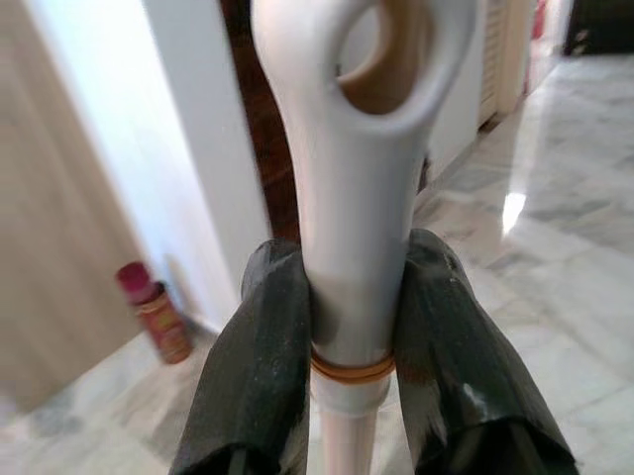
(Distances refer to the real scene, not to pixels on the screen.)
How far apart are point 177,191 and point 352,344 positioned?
83.8cm

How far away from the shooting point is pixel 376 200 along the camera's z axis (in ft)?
0.21

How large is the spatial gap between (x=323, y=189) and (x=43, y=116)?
3.534 feet

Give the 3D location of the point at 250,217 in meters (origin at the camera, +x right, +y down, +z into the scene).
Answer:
(-0.161, -0.041, 0.899)

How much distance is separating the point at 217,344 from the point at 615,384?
112.2 cm

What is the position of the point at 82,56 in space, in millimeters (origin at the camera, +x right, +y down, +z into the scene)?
(-483, -360, 808)

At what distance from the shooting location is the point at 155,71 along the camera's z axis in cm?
70.6

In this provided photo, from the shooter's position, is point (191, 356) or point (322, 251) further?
point (191, 356)

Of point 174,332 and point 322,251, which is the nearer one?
point 322,251

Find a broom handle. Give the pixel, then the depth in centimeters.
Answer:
[352, 189], 6.4 centimeters

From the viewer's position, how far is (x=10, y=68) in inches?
33.20

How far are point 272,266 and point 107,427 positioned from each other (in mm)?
1135

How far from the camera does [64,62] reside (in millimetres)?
863

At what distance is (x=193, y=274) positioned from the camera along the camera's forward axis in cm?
100.9

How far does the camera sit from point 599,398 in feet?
2.89

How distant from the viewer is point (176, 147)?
0.78 metres

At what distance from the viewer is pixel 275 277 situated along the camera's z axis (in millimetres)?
70
